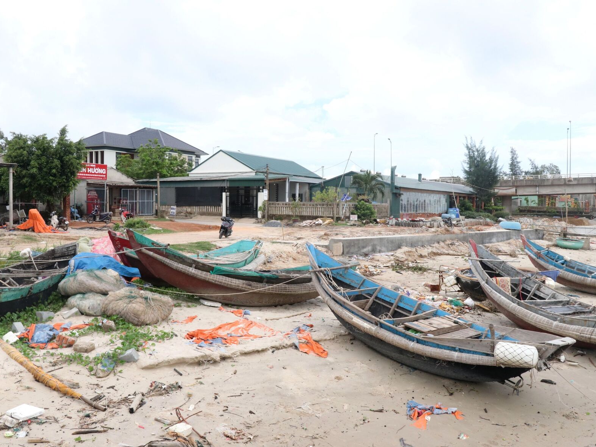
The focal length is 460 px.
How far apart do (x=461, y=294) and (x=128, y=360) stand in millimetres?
8337

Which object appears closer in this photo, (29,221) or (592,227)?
(29,221)

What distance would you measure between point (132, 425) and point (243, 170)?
29935mm

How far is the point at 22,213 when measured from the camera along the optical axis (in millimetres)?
20997

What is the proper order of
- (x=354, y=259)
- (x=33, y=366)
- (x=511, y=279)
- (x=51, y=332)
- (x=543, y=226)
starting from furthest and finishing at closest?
(x=543, y=226) > (x=354, y=259) > (x=511, y=279) > (x=51, y=332) > (x=33, y=366)

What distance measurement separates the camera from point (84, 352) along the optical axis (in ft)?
21.0

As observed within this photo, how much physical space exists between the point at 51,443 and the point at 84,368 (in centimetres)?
169

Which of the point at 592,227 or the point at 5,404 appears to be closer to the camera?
the point at 5,404

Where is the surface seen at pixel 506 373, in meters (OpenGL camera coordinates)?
(2.56, -1.84, -5.58)

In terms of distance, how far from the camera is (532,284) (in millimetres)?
9875

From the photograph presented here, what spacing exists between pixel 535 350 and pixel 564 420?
1312 millimetres

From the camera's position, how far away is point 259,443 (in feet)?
15.7

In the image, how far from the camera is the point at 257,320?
8.87 metres

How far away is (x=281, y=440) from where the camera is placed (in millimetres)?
4861

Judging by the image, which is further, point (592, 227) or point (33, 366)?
point (592, 227)

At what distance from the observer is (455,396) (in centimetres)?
609

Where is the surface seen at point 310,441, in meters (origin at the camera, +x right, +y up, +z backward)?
(0.13, -2.33, -4.89)

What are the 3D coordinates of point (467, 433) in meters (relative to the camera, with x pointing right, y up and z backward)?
(1.94, -2.41, -5.22)

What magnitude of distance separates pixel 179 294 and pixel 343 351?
4.01 metres

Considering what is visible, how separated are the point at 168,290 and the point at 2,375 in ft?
13.6

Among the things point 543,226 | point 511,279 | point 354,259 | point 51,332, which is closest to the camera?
point 51,332

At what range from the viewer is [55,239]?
16219 mm

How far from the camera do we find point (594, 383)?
22.1ft
